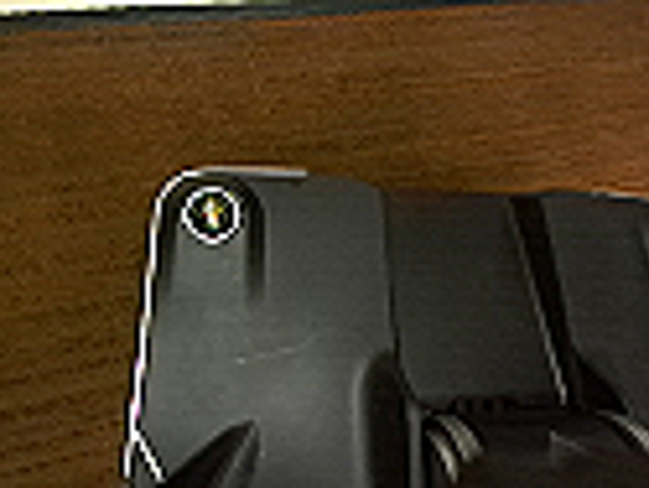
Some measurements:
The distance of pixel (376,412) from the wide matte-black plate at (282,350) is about 99 mm.
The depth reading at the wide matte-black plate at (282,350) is 427 mm.
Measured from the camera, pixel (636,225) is 544 mm away.
